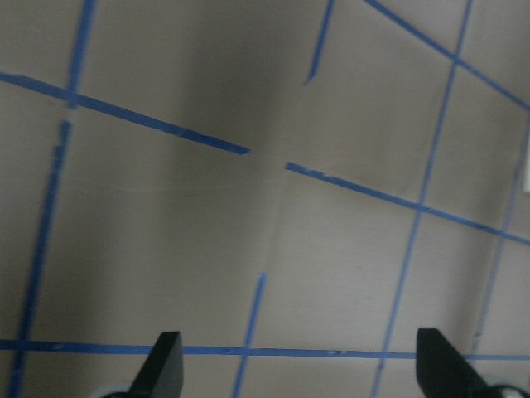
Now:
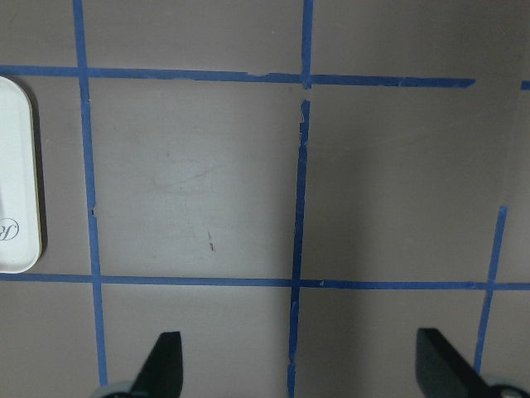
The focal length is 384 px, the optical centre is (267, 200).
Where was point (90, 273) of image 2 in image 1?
out of view
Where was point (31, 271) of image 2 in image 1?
out of view
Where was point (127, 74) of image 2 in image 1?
out of view
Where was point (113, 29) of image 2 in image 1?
out of view
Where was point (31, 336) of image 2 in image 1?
out of view
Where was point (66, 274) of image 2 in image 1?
out of view
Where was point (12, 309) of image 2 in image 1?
out of view
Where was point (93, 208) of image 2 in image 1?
out of view
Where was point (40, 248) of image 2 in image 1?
out of view
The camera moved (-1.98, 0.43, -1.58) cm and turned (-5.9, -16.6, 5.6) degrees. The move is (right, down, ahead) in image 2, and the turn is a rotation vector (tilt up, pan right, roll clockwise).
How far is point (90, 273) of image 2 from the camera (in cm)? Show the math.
Match in image 1: out of view, so can't triangulate
Depth ~ 46.4 cm
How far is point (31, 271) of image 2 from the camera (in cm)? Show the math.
Match in image 1: out of view, so can't triangulate
Depth ~ 46.2 cm
